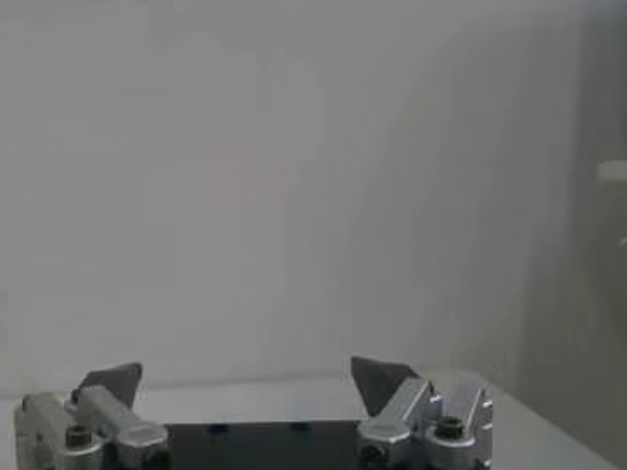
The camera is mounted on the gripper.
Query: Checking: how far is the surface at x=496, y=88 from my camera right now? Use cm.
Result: It's roughly 62.3 cm from the lens.
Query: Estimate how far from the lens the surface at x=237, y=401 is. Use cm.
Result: It's roughly 53.6 cm from the lens.
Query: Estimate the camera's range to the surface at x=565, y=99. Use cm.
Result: Its depth is about 64.5 cm.
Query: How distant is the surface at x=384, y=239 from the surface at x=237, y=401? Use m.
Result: That's roughly 0.225 m.
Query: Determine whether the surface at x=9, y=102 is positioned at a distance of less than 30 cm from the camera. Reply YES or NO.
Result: NO
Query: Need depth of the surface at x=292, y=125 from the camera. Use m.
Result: 0.570 m, roughly.
